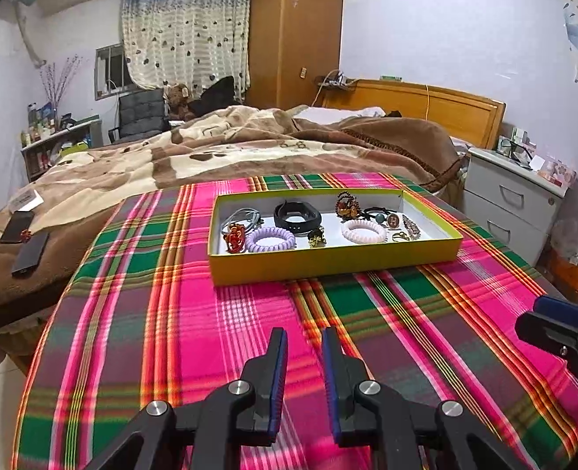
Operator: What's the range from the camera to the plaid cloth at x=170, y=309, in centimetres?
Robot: The plaid cloth at x=170, y=309 sits about 21.1 cm away.
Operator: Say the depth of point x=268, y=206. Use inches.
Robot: Roughly 14.5 in.
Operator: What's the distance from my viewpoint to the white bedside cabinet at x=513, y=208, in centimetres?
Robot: 70.3 cm or so.
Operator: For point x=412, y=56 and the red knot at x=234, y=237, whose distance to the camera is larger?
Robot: Point x=412, y=56 sits farther back.
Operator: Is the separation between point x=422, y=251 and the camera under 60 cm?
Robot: Yes.
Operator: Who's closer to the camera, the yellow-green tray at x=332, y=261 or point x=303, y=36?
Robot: The closer one is the yellow-green tray at x=332, y=261.
